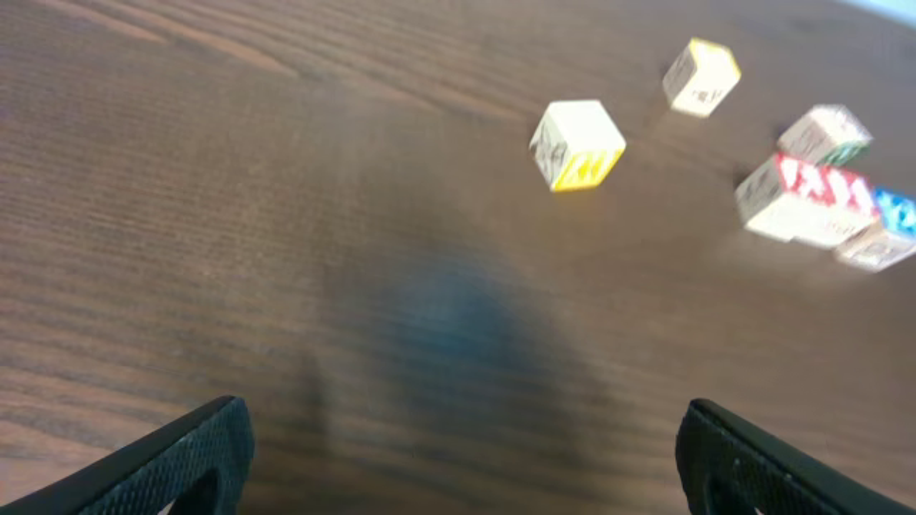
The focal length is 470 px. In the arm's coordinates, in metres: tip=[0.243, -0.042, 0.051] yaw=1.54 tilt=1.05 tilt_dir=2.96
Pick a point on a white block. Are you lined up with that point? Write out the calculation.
White block: at (827, 138)
Spot straight below the gripper: (404, 470)
Offset right in the image ≈ 0.240 m
Offset up in the image ≈ 0.191 m
Image right, in the arm's axes = (cos(yaw), sin(yaw)) = (cos(1.54), sin(1.54)) = (0.031, 1.000)
Image up, in the arm's axes = (-sin(yaw), cos(yaw)) = (-1.000, 0.031)
Move = offset right × image right + offset up × image up = 0.240 × (0.031, 1.000) + 0.191 × (-1.000, 0.031) = (-0.184, 0.246) m
Goal = tip + move = (0.243, -0.042) + (-0.184, 0.246) = (0.059, 0.204) m
Length of the move = √((-0.184)² + 0.246²) = 0.307 m
Lined up (within 0.02 m)? 0.307 ≥ 0.02, so no
